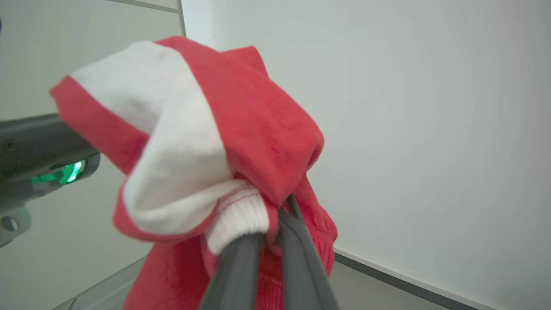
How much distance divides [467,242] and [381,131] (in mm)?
355

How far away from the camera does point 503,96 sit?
0.385m

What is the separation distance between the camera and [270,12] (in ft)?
2.160

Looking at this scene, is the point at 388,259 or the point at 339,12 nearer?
the point at 339,12

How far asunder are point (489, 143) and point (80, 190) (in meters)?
0.995

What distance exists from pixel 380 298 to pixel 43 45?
1086 mm

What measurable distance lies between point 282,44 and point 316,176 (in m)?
0.452

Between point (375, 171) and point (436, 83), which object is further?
point (375, 171)

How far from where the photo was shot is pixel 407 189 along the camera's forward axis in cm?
56.5

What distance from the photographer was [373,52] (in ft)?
1.688

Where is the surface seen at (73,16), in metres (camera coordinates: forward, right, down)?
(0.467, -0.474, -0.371)

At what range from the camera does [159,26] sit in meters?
0.626

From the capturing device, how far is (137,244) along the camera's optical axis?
69.7 centimetres

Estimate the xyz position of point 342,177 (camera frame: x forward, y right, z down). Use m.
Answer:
(0.685, 0.226, 0.017)

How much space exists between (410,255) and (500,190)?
0.962 feet

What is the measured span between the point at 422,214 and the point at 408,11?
1.620 ft

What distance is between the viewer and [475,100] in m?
0.417

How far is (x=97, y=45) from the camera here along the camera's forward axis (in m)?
0.533

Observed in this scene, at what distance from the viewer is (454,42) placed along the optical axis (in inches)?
16.11

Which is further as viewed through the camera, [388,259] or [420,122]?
[388,259]

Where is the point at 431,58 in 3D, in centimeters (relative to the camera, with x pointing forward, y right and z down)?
(44.3, 34.9, -24.9)
